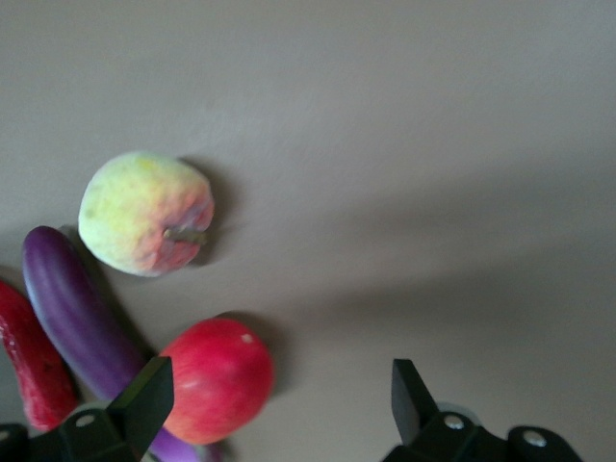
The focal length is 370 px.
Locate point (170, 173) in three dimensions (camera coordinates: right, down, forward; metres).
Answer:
(-0.082, -0.034, 0.217)

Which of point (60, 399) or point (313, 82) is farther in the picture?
point (60, 399)

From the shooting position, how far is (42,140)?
0.914 feet

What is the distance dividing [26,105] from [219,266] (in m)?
0.188

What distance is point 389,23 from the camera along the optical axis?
240 mm

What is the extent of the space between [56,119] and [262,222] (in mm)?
173

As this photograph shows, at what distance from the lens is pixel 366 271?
0.267 metres

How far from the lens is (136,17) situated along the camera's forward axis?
25.7 centimetres

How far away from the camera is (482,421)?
274mm

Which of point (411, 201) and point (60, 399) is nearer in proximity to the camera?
point (411, 201)

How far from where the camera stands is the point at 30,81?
0.895ft

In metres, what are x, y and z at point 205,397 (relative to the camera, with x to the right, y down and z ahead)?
(-0.062, 0.099, 0.220)

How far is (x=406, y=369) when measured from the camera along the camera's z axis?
0.446 feet

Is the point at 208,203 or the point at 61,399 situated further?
the point at 61,399

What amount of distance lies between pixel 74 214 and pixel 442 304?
0.932 ft

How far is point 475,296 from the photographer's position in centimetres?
26.0

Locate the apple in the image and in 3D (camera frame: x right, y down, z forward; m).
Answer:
(218, 379), at (-0.055, 0.088, 0.222)

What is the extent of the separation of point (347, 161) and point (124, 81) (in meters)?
0.170
